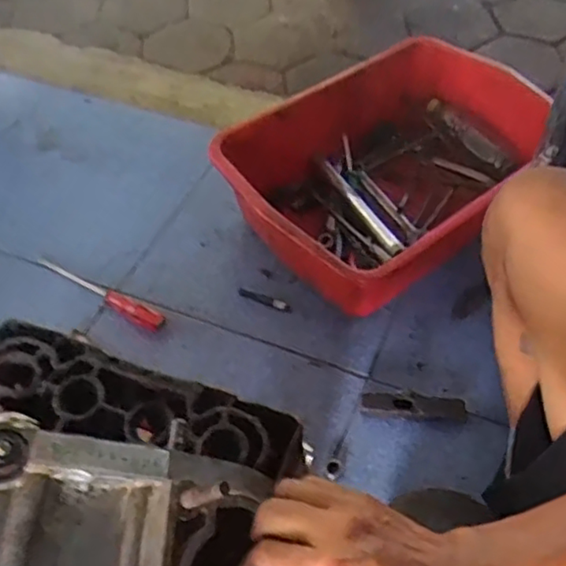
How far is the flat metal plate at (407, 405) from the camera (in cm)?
82.1
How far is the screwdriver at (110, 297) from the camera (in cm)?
93.6
